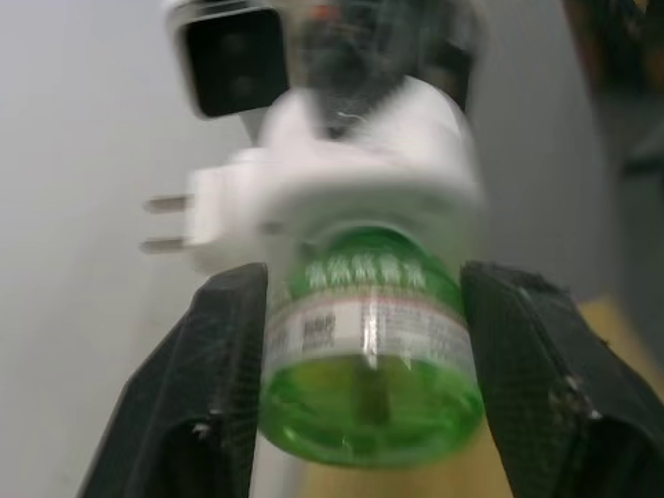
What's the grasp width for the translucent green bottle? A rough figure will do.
0.03 m.
